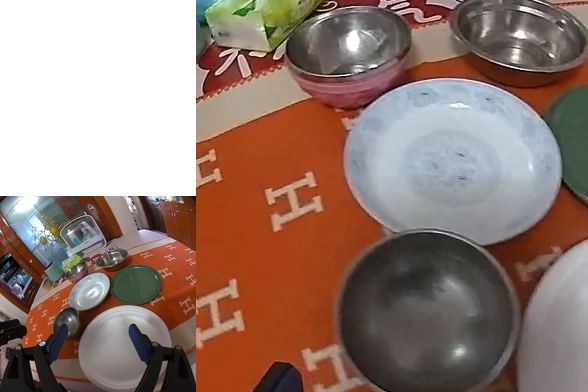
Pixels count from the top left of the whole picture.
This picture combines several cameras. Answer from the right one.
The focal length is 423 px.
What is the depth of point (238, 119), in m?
0.386
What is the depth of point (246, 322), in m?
0.299
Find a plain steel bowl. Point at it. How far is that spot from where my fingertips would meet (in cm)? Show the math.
Where the fingertips would meet: pixel (441, 369), depth ~ 13.1 cm
Plain steel bowl: pixel (427, 315), depth ~ 27.6 cm
Ahead = object depth - fingertip depth = 27.6 - 13.1 = 14.5 cm
Right of the fingertips ~ -0.9 cm
Down from the fingertips ~ 0.3 cm
Straight-line distance = sqrt(ahead**2 + right**2 + down**2) = sqrt(14.5**2 + (-0.9)**2 + 0.3**2) = 14.5 cm
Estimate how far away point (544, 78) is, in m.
0.391
